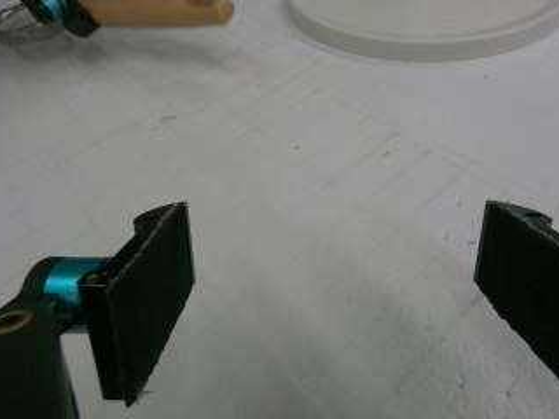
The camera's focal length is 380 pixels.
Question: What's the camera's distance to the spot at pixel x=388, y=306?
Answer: The scene depth at the spot at pixel x=388, y=306 is 13.6 centimetres.

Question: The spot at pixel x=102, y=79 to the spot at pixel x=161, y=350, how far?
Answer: Going straight from the spot at pixel x=102, y=79 to the spot at pixel x=161, y=350 covers 24.0 centimetres.

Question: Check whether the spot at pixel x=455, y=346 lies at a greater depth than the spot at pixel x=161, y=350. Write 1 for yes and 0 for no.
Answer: 1

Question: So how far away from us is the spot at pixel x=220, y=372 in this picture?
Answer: The range from the camera to the spot at pixel x=220, y=372 is 12.9 centimetres.

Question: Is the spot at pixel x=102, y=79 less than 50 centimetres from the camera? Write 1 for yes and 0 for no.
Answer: 1

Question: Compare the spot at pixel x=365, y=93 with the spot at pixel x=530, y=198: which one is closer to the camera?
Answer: Of the spot at pixel x=365, y=93 and the spot at pixel x=530, y=198, the camera is closer to the spot at pixel x=530, y=198.

